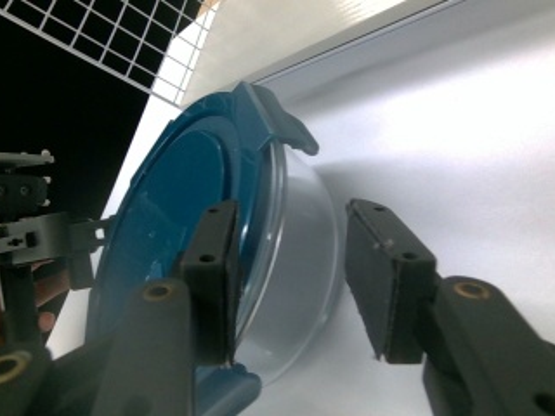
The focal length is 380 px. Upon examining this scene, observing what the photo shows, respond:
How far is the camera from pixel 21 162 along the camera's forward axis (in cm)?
26.8

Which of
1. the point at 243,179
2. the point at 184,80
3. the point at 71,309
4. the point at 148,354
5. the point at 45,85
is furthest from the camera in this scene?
the point at 45,85

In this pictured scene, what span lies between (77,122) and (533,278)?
1.318m

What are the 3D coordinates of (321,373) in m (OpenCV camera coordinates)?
(0.018, 0.069, 0.159)

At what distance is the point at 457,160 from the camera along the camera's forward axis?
0.148 m

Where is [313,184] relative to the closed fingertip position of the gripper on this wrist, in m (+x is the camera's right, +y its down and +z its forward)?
(0.012, -0.017, 0.063)

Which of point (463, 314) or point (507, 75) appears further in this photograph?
point (507, 75)

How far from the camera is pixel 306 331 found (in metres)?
0.167

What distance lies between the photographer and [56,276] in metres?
0.273

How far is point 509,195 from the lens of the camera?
129mm

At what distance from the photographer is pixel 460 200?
0.141 meters

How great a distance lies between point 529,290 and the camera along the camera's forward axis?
11.5 centimetres

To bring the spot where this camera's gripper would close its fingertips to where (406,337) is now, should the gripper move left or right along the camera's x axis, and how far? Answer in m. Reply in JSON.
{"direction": "right", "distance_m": 0.023}

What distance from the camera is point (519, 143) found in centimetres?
13.3

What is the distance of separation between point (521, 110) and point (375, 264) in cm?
9.7

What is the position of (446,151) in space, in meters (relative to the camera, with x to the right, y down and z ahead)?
(0.067, -0.023, 0.153)

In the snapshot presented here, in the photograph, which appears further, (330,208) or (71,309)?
(71,309)

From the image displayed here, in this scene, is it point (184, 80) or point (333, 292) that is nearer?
point (333, 292)

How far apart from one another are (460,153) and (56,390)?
0.484ft

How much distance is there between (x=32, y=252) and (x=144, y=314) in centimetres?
17.8

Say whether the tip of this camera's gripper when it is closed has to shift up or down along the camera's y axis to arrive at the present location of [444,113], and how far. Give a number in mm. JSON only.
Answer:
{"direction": "up", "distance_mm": 46}

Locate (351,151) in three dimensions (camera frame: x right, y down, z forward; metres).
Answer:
(0.037, -0.029, 0.193)

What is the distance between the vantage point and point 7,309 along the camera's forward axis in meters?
0.231

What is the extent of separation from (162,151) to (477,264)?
0.569ft

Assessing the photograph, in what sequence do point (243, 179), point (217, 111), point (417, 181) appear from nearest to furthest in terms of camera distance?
point (243, 179), point (417, 181), point (217, 111)

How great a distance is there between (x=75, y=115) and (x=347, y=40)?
120.1 cm

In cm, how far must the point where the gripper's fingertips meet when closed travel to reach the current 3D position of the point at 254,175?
2.1
